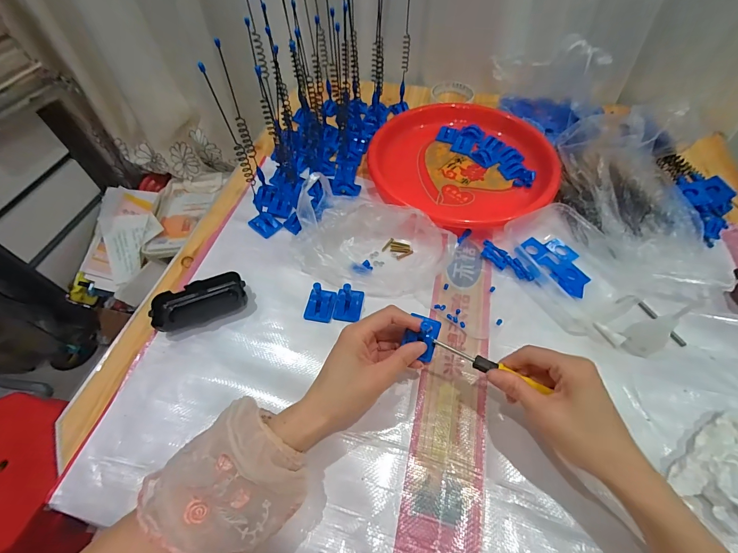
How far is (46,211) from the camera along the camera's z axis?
963 millimetres

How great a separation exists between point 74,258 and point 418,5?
115.8 cm

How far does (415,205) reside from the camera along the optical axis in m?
0.55

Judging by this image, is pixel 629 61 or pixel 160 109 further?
pixel 160 109

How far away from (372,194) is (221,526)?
470 millimetres

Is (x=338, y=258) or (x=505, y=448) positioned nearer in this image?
(x=505, y=448)

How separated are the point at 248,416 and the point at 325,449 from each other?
3.63 inches

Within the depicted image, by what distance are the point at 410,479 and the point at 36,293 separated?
1299 mm

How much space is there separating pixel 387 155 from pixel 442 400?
1.350ft

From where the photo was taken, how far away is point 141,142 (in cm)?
109.7

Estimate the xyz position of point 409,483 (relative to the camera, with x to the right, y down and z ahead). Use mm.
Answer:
(39, 201, 330)

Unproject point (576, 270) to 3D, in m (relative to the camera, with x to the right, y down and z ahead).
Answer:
(0.276, -0.008, 0.457)

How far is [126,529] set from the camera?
27.7 centimetres

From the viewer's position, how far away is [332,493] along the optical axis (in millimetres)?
326

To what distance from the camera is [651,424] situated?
36.1cm

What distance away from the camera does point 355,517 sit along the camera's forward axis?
0.32 meters

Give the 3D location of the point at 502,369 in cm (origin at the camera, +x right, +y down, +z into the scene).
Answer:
(12.5, 8.7, 31.9)

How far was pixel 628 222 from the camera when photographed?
45.0 centimetres

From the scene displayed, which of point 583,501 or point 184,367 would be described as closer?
point 583,501

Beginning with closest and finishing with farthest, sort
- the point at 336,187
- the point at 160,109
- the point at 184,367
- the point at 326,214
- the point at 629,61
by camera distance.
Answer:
the point at 184,367
the point at 326,214
the point at 336,187
the point at 629,61
the point at 160,109

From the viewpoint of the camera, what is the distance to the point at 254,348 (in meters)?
0.41

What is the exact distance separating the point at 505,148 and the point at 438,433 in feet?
1.66

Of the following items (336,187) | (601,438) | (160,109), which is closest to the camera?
(601,438)
